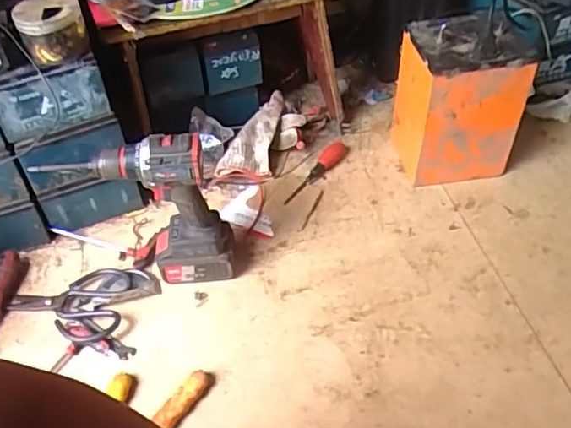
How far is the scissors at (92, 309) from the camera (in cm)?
81.3
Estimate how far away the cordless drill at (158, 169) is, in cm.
76.2
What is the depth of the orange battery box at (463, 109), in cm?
89.8
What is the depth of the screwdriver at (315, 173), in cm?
96.6
